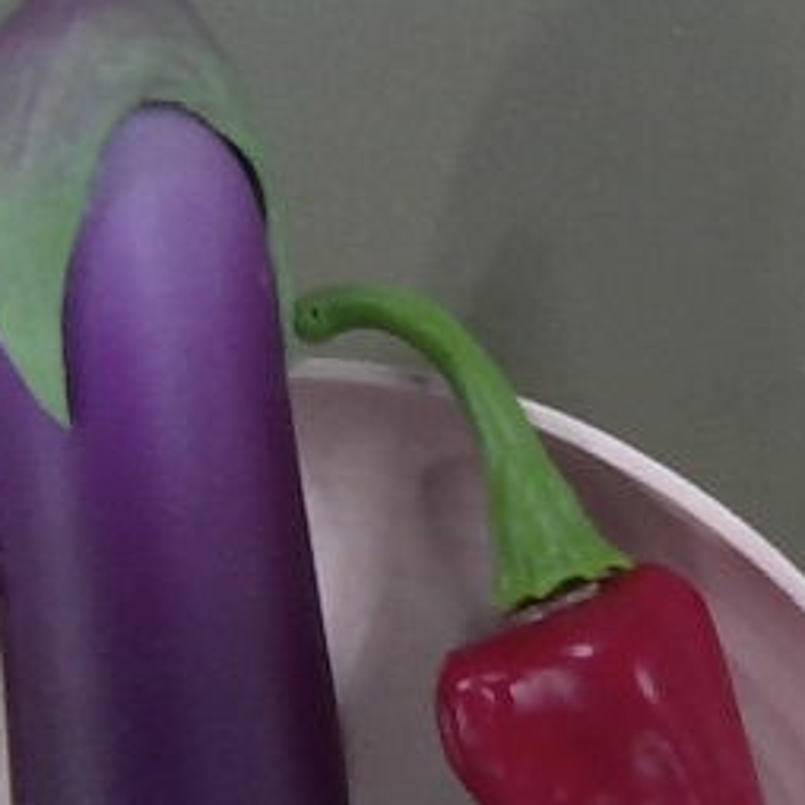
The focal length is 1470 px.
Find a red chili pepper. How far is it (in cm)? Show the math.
Position in the image: (594, 730)
Opposite edges: (444, 743), (722, 655)
Apparent size = √((722 − 444)² + (743 − 655)²) = 292 px
Actual size ≈ 3.5 cm
Distance from the camera = focal length × actual size / apparent size = 1470 × 3.5 / 292 = 17.6 cm
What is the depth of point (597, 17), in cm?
23.0
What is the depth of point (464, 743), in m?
0.171
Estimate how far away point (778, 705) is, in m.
0.192
